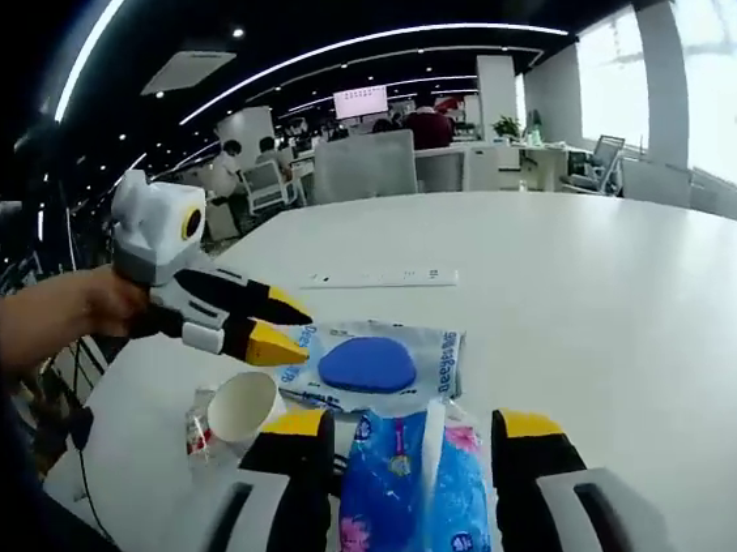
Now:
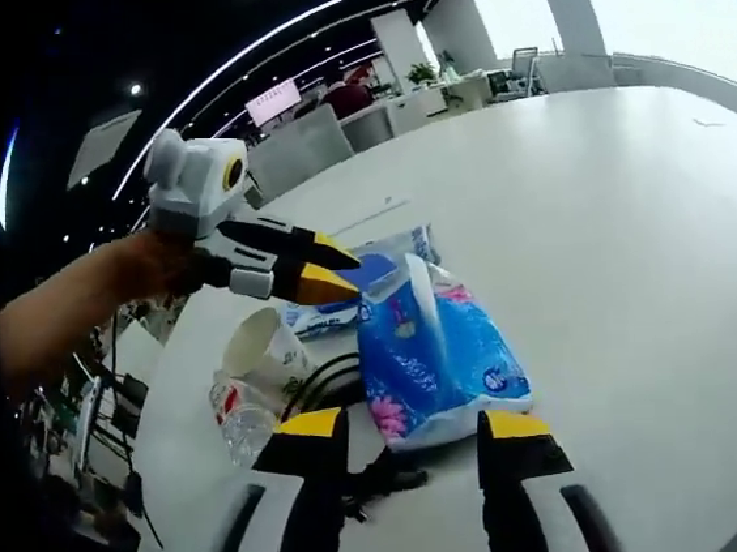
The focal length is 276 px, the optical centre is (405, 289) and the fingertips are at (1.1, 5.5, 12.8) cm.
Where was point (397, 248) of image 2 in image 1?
[424, 348]
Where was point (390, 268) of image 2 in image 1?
[408, 375]
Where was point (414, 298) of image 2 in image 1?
[422, 445]
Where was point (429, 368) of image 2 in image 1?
[408, 513]
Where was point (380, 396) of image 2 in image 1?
[353, 518]
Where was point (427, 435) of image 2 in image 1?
out of view
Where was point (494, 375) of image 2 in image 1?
[464, 539]
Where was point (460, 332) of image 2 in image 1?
[450, 490]
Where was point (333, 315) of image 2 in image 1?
[333, 392]
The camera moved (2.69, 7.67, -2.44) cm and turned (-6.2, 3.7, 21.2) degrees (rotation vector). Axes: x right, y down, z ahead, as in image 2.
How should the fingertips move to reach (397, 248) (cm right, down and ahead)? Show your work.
Match in image 1: (424, 348)
Lens distortion: small
Corrected for the turn = (424, 348) rotated by (6.2, -3.7, -21.2) degrees = (421, 310)
Shift in y = 310 - 248 = 62 px
Pixels from centre = 310 - 289 = 21 px
Depth = (focal length * move down - pixels from centre * move ahead) / shift = (276 * 7.67 - 21 * (-2.44)) / 62 = (2116.92 - (-51.24)) / 62 = 2168.16 / 62 = 35.0 cm
Right of the camera ~ -0.9 cm
Down from the camera ~ -5.3 cm
From the fingertips = (right, down, depth) - fingertips = (-0.9, -5.3, 35.0) - (1.1, 5.5, 12.8) = (-2.0, -10.8, 22.2) cm
Would closing now pinch that exact spot? no
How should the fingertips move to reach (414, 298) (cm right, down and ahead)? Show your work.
Match in image 1: (422, 445)
Lens distortion: too large to triangulate
Depth ~ 21.4 cm
Right of the camera = (x - centre x) * depth / focal length = (414 - 405) * 21.4 / 276 = 0.7 cm
Down from the camera = (y - centre y) * depth / focal length = (298 - 289) * 21.4 / 276 = 0.7 cm
From the fingertips = (right, down, depth) - fingertips = (0.7, 0.7, 21.4) - (1.1, 5.5, 12.8) = (-0.4, -4.8, 8.6) cm
Would closing now pinch that exact spot? no
